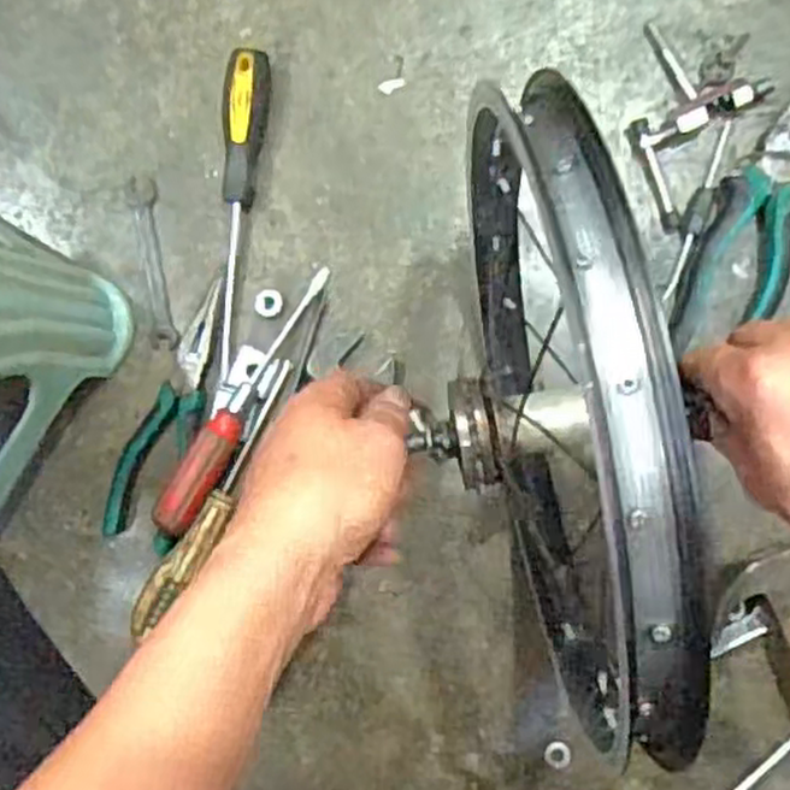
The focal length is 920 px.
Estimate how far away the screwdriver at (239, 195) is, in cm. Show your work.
Opposite edges: (258, 49), (220, 380)
True span across the view ~ 22.2 cm
Apparent span = sqrt((258 - 220)**2 + (380 - 49)**2) = 333 px
Depth = focal length * true span / apparent span = 920 * 22.2 / 333 = 61.3 cm
